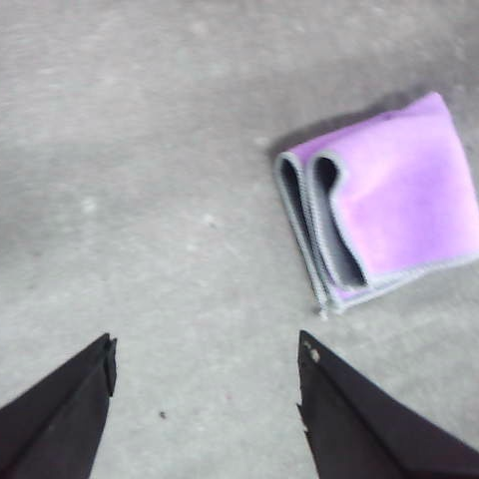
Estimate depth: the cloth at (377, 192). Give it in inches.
approximately 12.4 in
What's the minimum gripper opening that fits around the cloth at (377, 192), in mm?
approximately 140 mm
